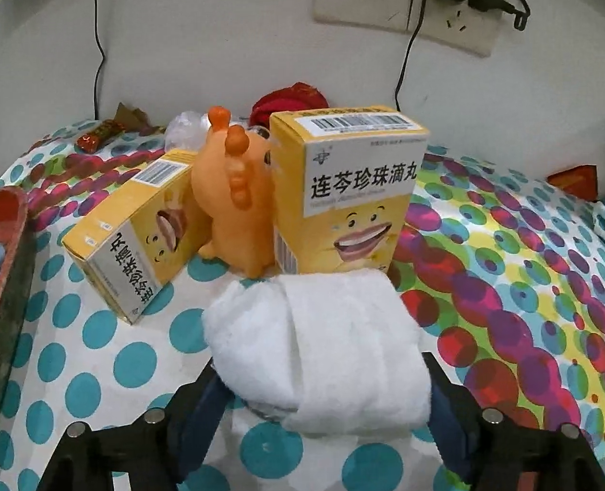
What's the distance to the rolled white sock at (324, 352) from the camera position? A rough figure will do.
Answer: 80 mm
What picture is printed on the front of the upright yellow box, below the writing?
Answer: A smiling cartoon face
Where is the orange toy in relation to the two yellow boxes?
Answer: The orange toy is between the two yellow boxes.
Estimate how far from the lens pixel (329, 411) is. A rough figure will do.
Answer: 75 mm
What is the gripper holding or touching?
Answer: A white, folded fabric bundle
